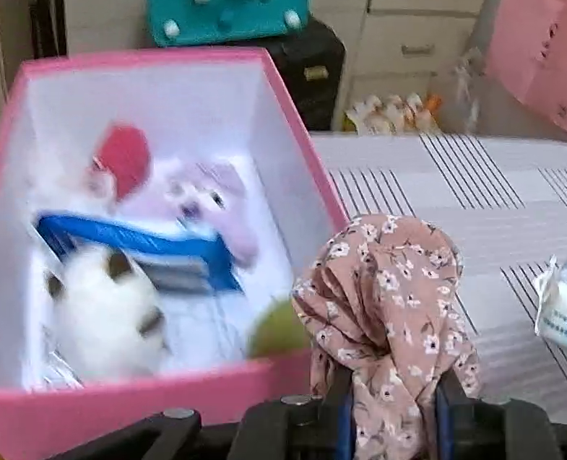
distance from camera to point (188, 211) (inches) = 15.4
distance from camera to the pink box at (123, 405) (inches) = 8.5
distance from camera to point (50, 124) (inches) = 16.7
distance from camera to the white plush toy at (103, 310) (inches) = 11.3
